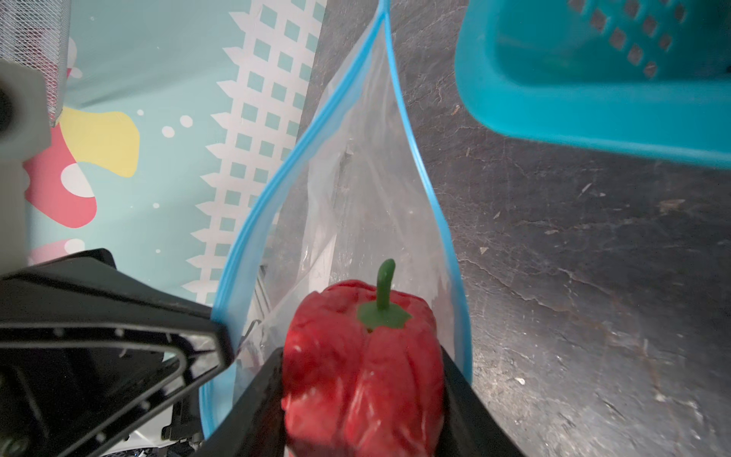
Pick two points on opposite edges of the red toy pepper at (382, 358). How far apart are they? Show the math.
True size ≈ 4.8 cm
Opposite edges: (283, 358), (441, 358)
Apparent size = 441 - 283 = 158 px
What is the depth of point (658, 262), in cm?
11.6
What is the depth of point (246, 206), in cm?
60.5
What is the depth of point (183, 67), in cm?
47.7
